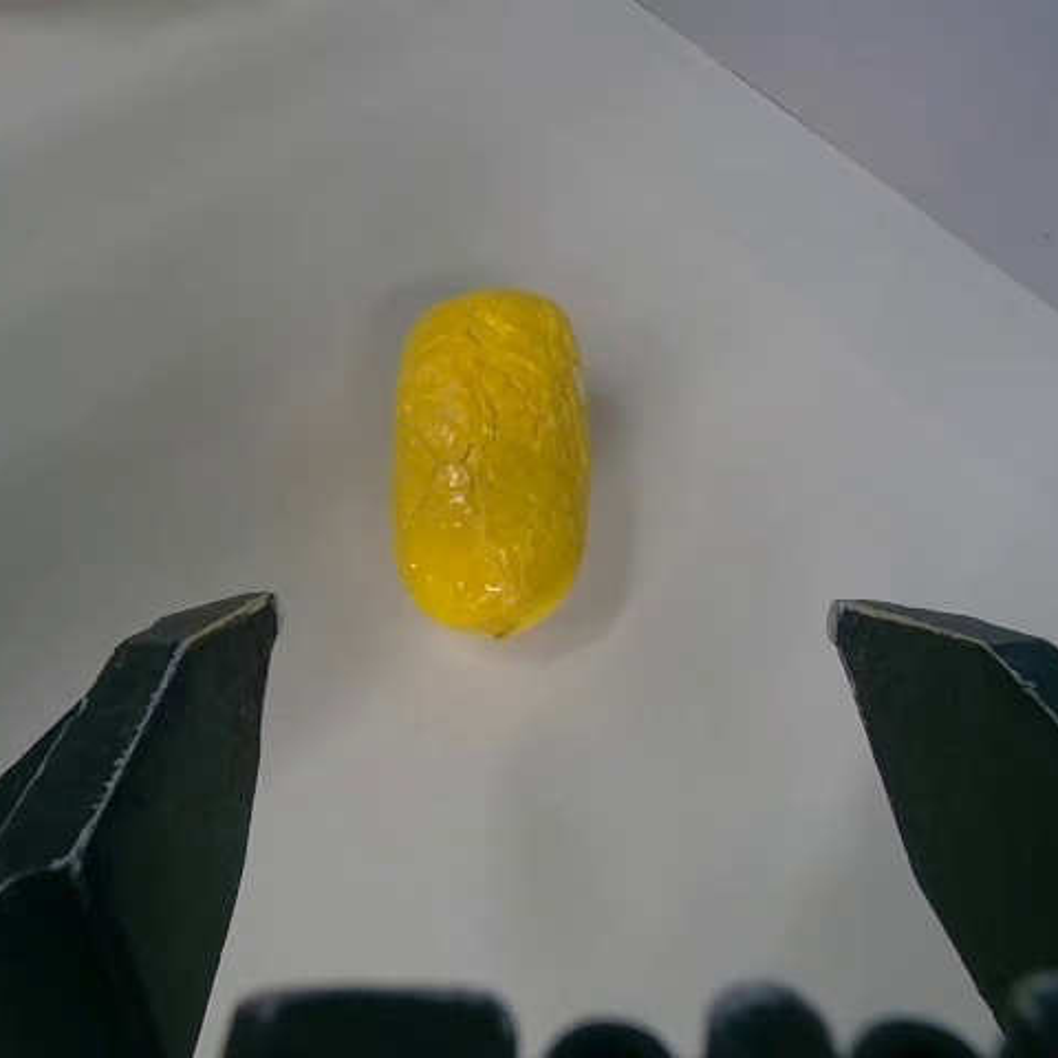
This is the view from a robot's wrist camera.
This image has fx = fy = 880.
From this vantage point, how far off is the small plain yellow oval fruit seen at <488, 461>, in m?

0.183

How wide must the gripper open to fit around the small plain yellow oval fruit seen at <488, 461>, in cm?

4.2

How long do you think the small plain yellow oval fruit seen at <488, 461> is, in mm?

78

